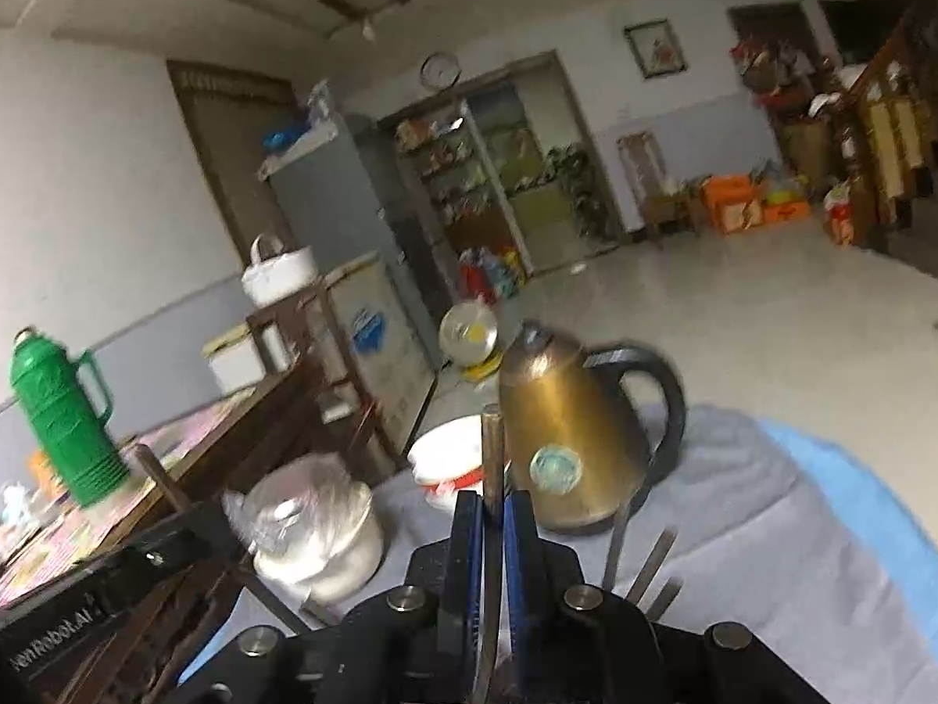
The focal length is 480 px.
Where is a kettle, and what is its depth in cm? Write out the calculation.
Position in the image: (581, 452)
Edges: (562, 530), (604, 345)
Size in pixels = sqrt((604 - 562)^2 + (530 - 345)^2) = 190 px
Actual size ≈ 20.2 cm
Distance from the camera = focal length * actual size / size in pixels = 480 * 20.2 / 190 = 51.0 cm
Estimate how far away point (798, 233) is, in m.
2.91
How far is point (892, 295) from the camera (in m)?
1.66
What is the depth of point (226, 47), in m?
2.29
